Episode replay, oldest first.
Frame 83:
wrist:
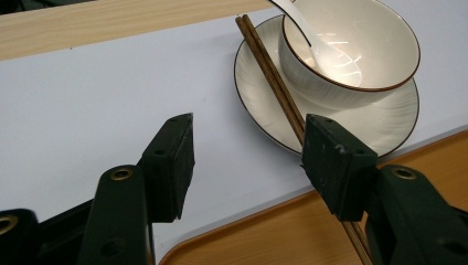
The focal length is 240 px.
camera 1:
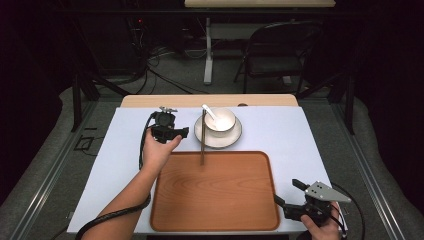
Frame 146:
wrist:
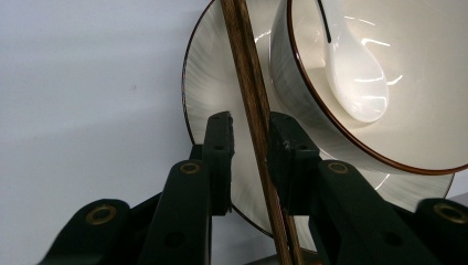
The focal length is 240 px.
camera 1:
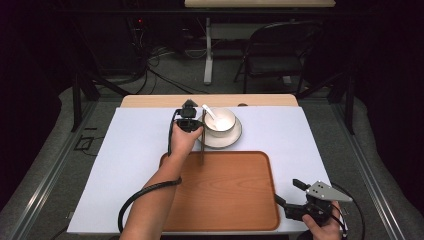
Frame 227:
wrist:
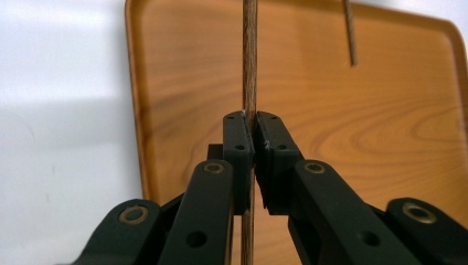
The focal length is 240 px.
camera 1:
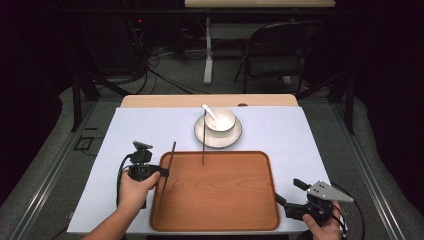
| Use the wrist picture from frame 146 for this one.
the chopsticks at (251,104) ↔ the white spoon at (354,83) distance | 3 inches |
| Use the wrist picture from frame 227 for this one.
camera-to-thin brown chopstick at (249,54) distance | 4 inches |
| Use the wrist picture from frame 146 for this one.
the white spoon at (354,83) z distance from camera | 6 inches |
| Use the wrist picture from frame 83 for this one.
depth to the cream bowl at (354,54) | 9 inches |
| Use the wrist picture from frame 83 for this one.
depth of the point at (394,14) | 8 inches |
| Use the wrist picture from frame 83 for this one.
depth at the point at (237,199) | 8 inches |
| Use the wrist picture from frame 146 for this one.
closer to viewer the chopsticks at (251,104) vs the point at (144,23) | The chopsticks at (251,104) |
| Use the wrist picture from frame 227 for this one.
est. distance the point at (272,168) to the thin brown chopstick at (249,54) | 2 inches |
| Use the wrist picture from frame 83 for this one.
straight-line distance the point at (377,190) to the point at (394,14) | 8 inches |
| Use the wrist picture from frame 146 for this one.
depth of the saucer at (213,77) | 6 inches |
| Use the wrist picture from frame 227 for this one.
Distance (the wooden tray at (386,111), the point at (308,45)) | 4 inches |
